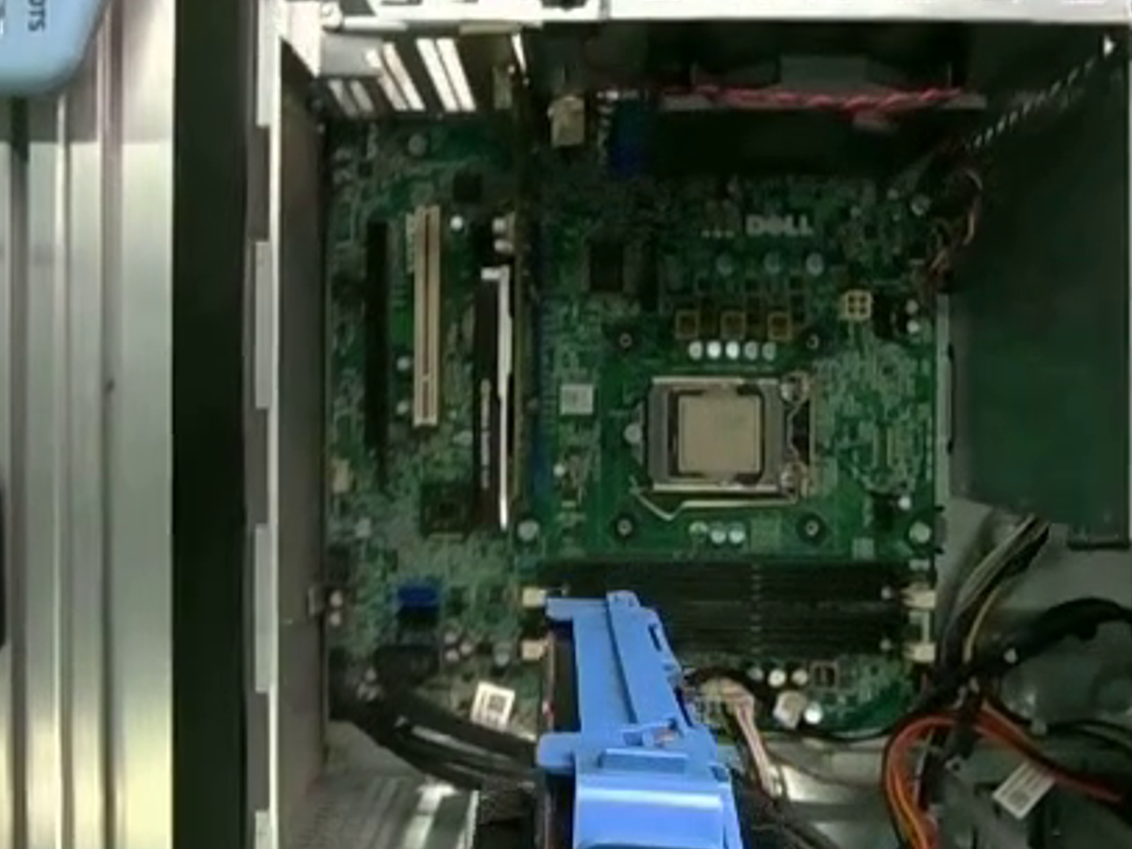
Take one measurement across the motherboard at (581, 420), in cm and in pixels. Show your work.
Real span ≈ 24.4 cm
Edges: (329, 420), (938, 420)
Apparent span = 938 - 329 = 609 px
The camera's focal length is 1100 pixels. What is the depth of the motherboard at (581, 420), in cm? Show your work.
Distance = focal length * real span / apparent span = 1100 * 24.4 / 609 = 44.1 cm
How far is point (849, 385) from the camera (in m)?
0.44
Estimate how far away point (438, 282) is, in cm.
43.0
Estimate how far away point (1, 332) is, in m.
0.46
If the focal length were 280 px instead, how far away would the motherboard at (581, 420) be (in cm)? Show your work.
Distance = focal length * real span / apparent span = 280 * 24.4 / 609 = 11.2 cm
